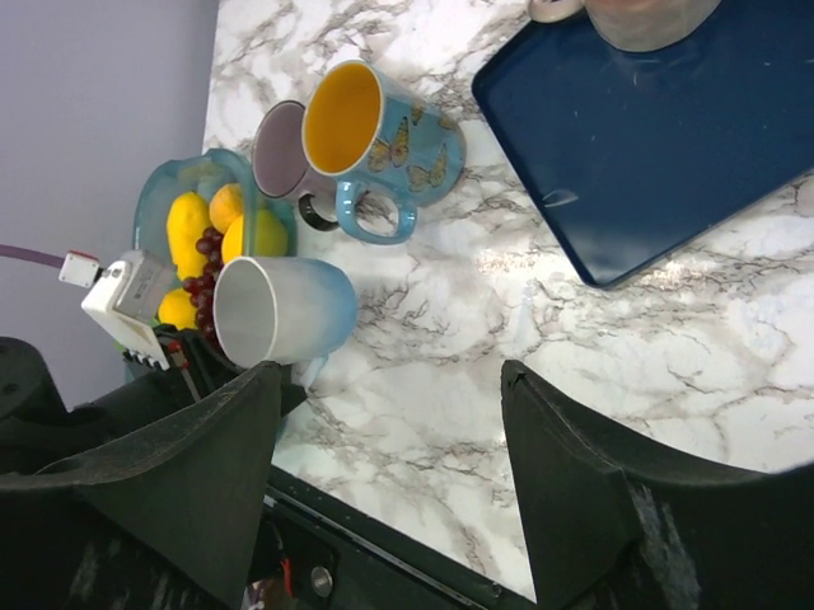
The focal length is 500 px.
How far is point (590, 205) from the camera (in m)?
0.37
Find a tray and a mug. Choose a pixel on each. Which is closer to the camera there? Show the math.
Tray: pixel (634, 149), depth ≈ 35.0 cm
Mug: pixel (351, 134), depth ≈ 42.0 cm
Comparison: 35.0 < 42.0
Closer to the camera: tray
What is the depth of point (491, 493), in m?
0.41
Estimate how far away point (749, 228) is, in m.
0.31
